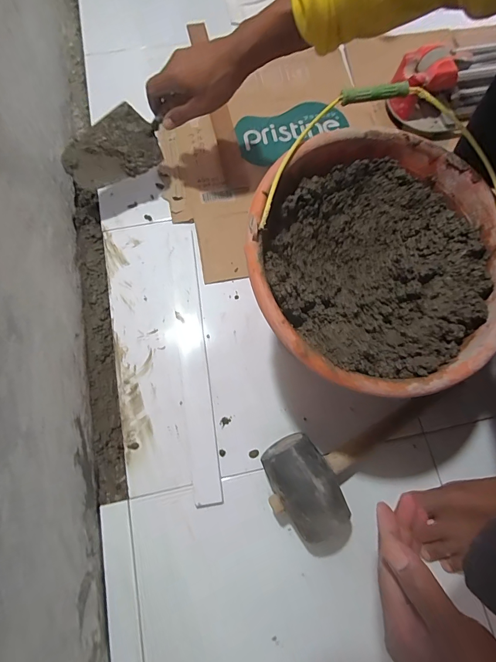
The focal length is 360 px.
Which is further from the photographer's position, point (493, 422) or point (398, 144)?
point (493, 422)

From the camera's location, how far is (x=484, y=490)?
0.43 m

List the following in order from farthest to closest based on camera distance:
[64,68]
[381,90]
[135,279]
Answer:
[64,68] > [135,279] > [381,90]

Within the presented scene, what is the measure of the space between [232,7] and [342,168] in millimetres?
575

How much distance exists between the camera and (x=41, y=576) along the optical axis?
12.40 inches

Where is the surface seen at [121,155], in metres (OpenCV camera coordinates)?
(-0.191, -0.264, 0.540)

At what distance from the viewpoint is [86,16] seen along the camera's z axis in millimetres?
745

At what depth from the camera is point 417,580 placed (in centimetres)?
25.1

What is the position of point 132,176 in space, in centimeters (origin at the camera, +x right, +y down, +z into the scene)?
(-17.8, -23.9, 55.3)

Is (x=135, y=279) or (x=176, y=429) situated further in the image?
(x=135, y=279)

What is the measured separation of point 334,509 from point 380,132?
427 mm

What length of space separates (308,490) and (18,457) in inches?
11.49

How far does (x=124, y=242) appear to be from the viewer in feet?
1.89

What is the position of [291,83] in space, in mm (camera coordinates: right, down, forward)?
(86, -485, 702)

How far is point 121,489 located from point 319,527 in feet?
0.83

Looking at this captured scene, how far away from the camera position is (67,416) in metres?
0.43

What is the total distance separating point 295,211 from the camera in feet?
1.37

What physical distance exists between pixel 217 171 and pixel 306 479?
506mm

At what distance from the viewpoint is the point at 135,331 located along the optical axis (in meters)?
0.53

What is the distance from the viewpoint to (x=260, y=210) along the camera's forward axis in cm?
36.1

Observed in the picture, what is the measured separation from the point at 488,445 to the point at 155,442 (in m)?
0.45

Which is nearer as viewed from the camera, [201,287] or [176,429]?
[176,429]

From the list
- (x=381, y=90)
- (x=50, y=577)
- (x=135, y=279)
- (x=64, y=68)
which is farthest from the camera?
(x=64, y=68)
